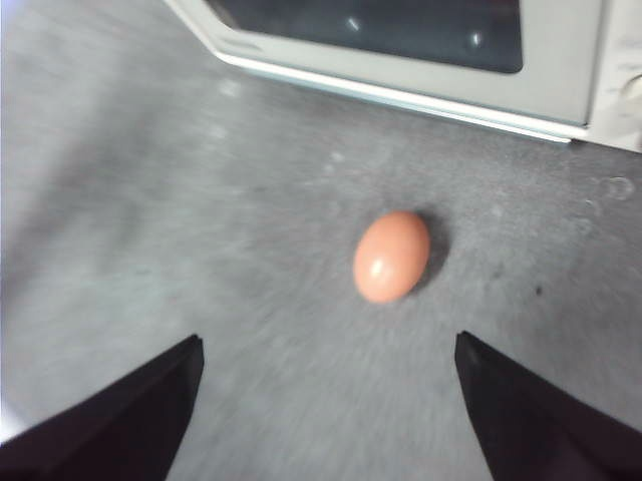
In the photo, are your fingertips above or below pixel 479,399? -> Above
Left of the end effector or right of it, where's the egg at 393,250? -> Right
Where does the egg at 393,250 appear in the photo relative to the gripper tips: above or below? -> Above
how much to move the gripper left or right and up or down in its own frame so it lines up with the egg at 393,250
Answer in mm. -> 38 millimetres to the right; 30 millimetres down
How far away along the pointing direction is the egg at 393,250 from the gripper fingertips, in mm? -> 142 millimetres
